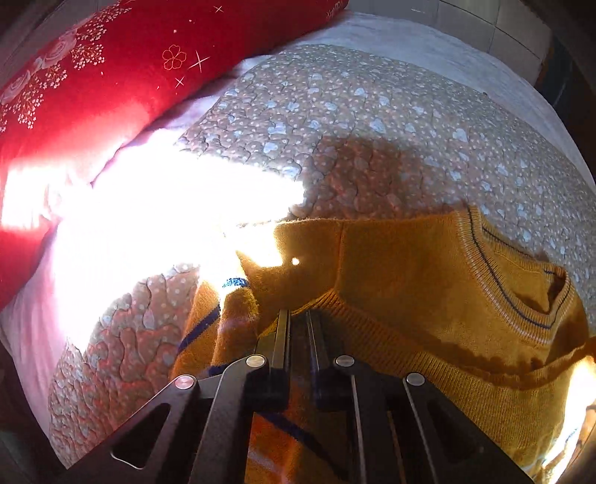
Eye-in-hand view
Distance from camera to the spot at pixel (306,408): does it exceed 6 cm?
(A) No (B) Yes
B
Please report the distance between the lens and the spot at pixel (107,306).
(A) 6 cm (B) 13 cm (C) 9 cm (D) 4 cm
B
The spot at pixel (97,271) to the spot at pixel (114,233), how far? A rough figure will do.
4 cm
